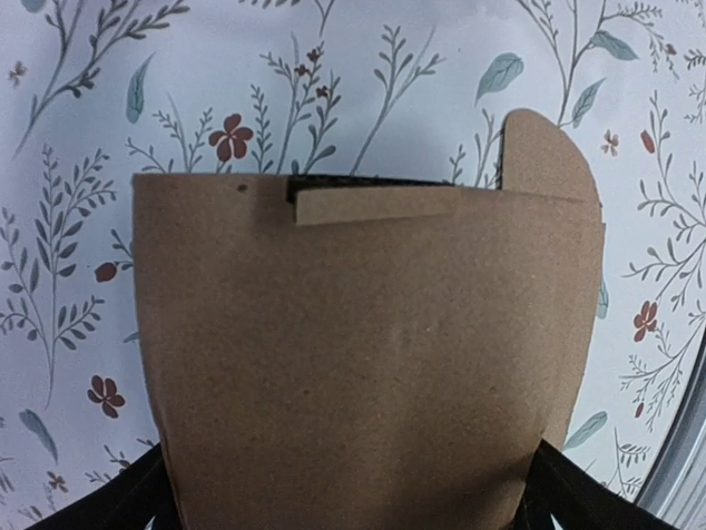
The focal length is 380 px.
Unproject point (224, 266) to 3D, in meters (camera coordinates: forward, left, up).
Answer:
(0.064, 0.023, 0.000)

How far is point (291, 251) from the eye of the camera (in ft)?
0.210

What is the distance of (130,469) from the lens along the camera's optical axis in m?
0.067

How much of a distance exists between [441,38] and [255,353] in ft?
0.376

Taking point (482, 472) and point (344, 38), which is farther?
point (344, 38)

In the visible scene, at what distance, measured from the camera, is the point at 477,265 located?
2.66 inches

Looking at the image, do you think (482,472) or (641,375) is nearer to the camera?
(482,472)

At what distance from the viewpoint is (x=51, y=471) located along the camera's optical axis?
4.65 inches

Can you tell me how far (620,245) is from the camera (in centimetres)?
13.0

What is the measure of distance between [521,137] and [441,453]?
0.105 metres

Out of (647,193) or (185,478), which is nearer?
(185,478)

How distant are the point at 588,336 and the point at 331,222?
0.419 ft

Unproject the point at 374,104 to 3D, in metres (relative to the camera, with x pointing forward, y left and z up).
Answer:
(0.113, -0.007, 0.051)

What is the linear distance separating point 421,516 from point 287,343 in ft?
0.171

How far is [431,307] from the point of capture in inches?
2.65

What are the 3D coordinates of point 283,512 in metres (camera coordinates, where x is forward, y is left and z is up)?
(0.069, 0.015, -0.053)

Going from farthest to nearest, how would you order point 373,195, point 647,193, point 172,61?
point 647,193 > point 172,61 > point 373,195

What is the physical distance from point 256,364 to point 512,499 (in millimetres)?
70

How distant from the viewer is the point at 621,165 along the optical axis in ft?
0.410

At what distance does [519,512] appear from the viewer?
7.9 cm

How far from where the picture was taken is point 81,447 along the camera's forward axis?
0.388 feet

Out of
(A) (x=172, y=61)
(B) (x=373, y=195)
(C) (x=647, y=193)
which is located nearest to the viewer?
(B) (x=373, y=195)

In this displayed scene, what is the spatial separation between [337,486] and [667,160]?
183 millimetres
